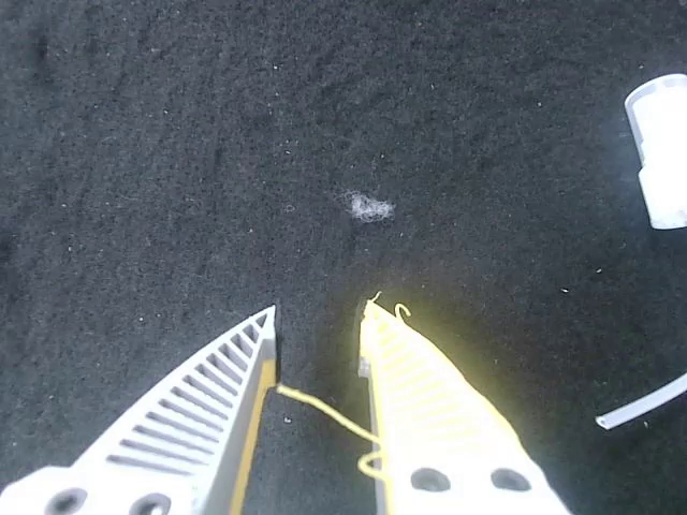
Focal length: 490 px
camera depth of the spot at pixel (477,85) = 6.4 inches
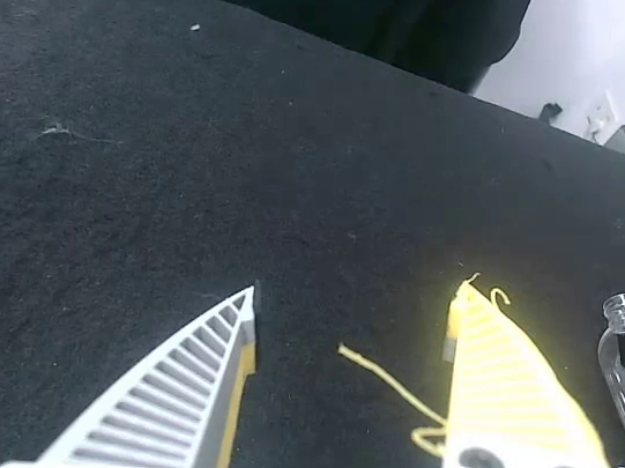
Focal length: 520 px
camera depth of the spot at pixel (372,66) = 18.4 inches
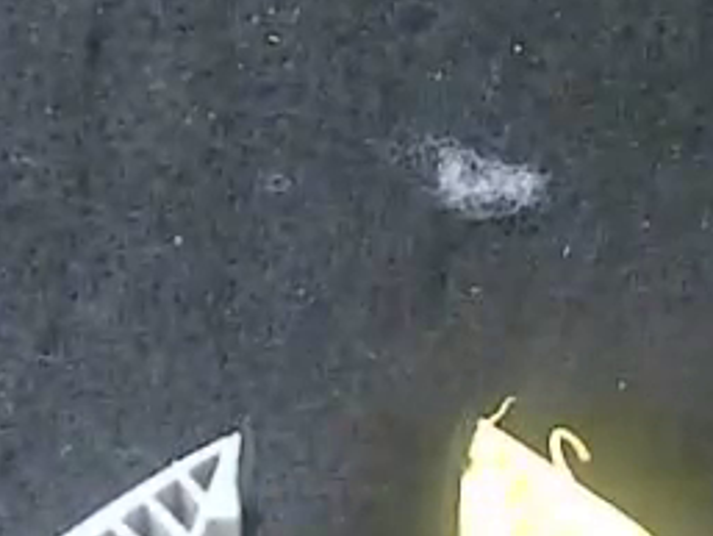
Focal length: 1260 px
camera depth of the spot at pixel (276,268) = 6.2 inches
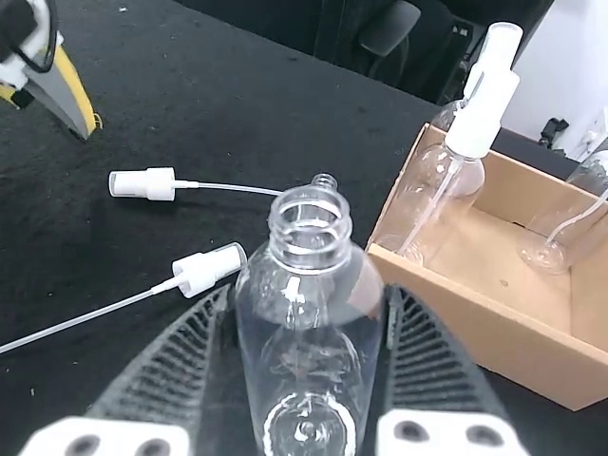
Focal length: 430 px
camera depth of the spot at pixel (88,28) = 17.7 inches
